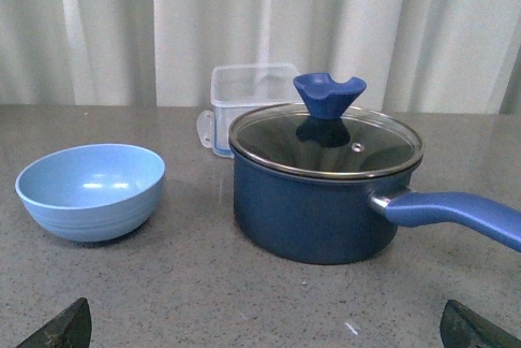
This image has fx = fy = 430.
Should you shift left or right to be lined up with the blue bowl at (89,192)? Left
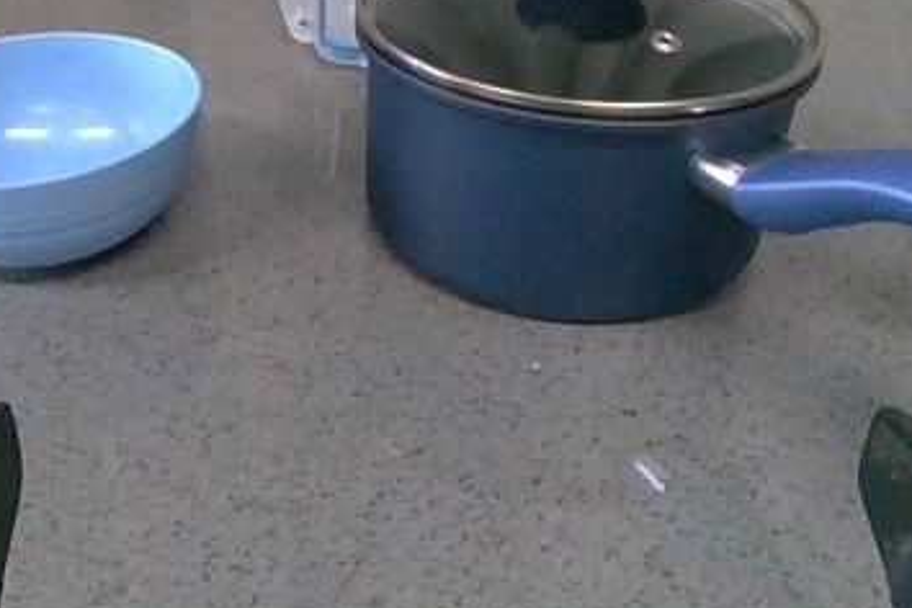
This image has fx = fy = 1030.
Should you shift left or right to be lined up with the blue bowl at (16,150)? Left
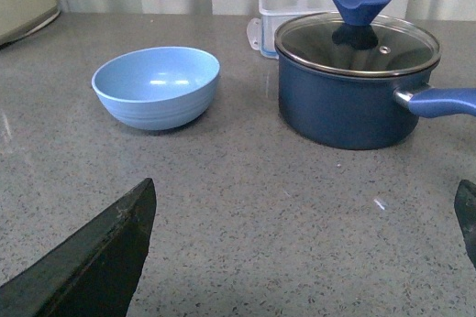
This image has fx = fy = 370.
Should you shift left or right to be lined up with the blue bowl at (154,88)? Left
